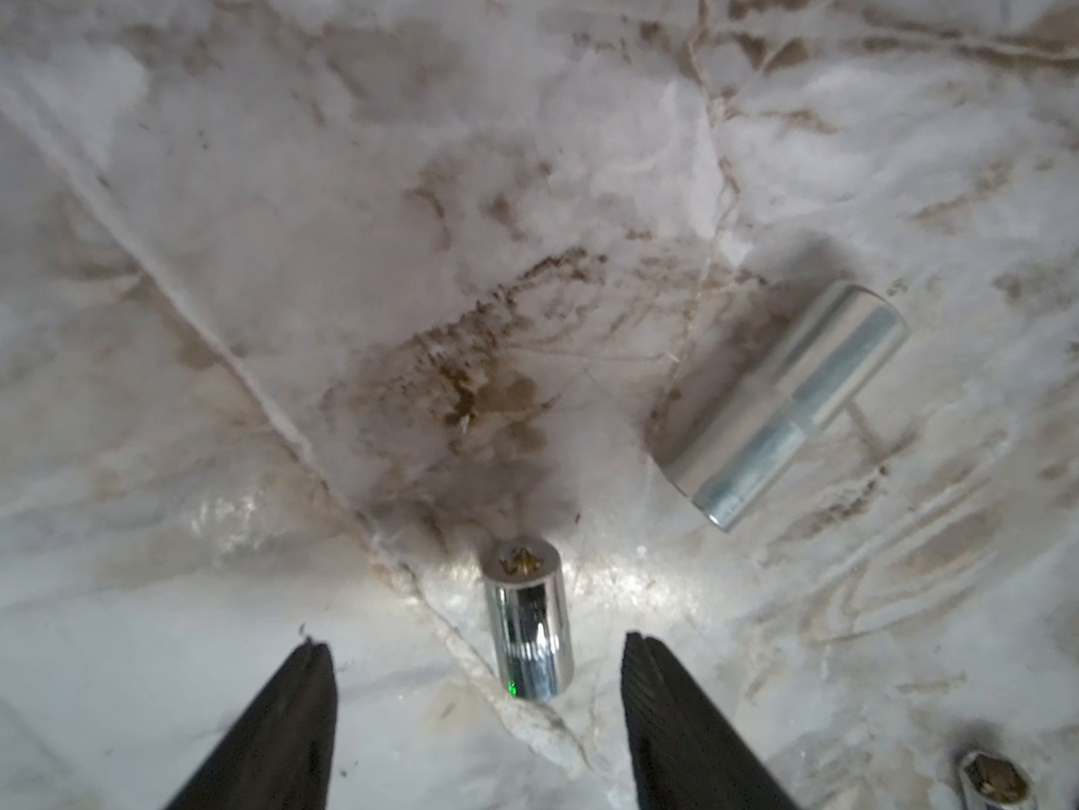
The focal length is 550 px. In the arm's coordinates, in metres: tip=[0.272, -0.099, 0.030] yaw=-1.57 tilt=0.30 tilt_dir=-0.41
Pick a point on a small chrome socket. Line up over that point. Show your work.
Small chrome socket: pixel (526, 627)
Going straight down, the gripper lands at: (469, 591)
Offset right in the picture ≈ 0.010 m
Offset up in the picture ≈ 0.001 m
Picture right, in the arm's axes = (cos(yaw), sin(yaw)) = (cos(-1.57), sin(-1.57)) = (0.001, -1.000)
Picture up, in the arm's axes = (-sin(yaw), cos(yaw)) = (1.000, 0.001)
Move = offset right · picture right + offset up · picture up = 0.010 · (0.001, -1.000) + 0.001 · (1.000, 0.001) = (0.001, -0.010) m
Goal = tip + move = (0.272, -0.099) + (0.001, -0.010) = (0.273, -0.109) m
Distance to move = √(0.001² + (-0.010)²) = 0.010 m
Lined up before the move (within 0.02 m)? 0.010 < 0.02, so yes
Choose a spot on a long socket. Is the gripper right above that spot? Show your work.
Long socket: pixel (782, 404)
Going straight down, the gripper lands at: (469, 591)
Offset right in the picture ≈ 0.056 m
Offset up in the picture ≈ 0.040 m
Picture right, in the arm's axes = (cos(yaw), sin(yaw)) = (cos(-1.57), sin(-1.57)) = (0.001, -1.000)
Picture up, in the arm's axes = (-sin(yaw), cos(yaw)) = (1.000, 0.001)
Move = offset right · picture right + offset up · picture up = 0.056 · (0.001, -1.000) + 0.040 · (1.000, 0.001) = (0.040, -0.056) m
Goal = tip + move = (0.272, -0.099) + (0.040, -0.056) = (0.312, -0.155) m
Distance to move = √(0.040² + (-0.056)²) = 0.069 m
Lined up (within 0.02 m)? 0.069 ≥ 0.02, so no
